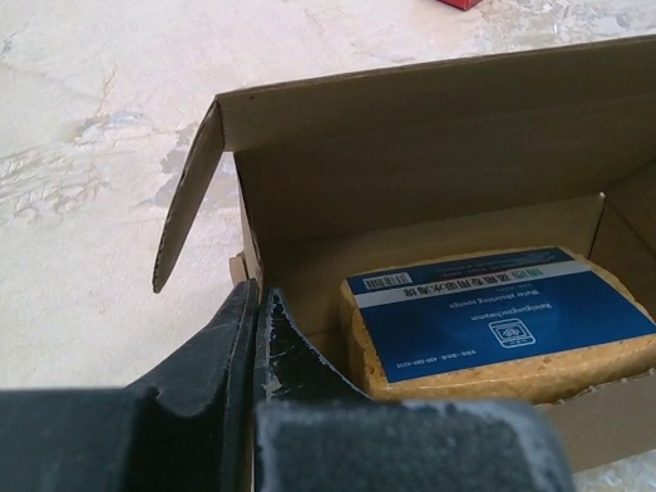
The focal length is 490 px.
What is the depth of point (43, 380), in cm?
21.6
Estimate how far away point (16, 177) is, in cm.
29.0
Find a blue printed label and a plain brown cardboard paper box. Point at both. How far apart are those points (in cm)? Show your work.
Blue printed label: at (447, 316), depth ~ 19.4 cm
Plain brown cardboard paper box: at (371, 170), depth ~ 16.5 cm
Gap in the image plane ~ 6.6 cm
Depth gap = 19.4 - 16.5 = 2.9 cm
Distance = sqrt(gap in the image plane**2 + depth gap**2) = sqrt(6.6**2 + 2.9**2) = 7.2 cm
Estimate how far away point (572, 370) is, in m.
0.171
